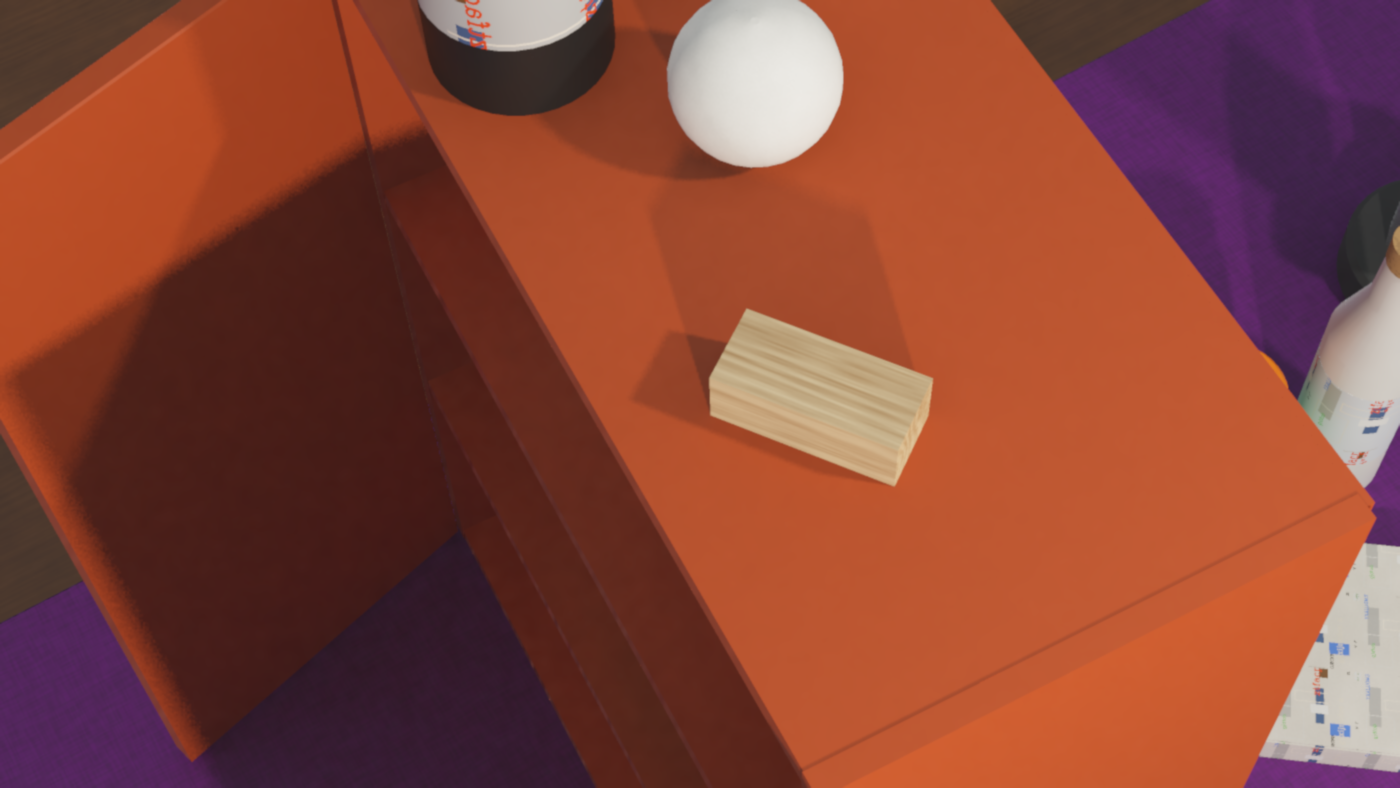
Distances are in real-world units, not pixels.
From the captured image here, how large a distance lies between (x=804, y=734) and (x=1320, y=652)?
25.95 inches

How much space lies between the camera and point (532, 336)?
1060 mm

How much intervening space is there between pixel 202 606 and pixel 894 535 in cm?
54.9

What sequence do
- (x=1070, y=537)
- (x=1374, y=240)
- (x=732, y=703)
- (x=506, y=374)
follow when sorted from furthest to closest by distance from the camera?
(x=1374, y=240), (x=506, y=374), (x=732, y=703), (x=1070, y=537)

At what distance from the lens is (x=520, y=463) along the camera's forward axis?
1.227 meters

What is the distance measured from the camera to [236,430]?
115.0 centimetres

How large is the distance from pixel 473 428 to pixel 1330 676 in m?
0.517

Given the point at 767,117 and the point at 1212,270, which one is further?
the point at 1212,270

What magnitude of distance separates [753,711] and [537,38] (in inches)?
11.64

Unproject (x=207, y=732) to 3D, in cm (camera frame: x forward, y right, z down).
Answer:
(133.1, -28.6, 19.6)

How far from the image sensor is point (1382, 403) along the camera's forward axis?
1321 millimetres

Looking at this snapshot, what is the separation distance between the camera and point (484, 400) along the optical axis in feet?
4.094

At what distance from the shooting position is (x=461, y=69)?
0.889 metres

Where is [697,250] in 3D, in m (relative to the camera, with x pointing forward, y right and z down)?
(0.870, -0.001, -0.054)

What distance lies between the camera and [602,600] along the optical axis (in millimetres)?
1184

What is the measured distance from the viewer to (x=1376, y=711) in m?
1.319
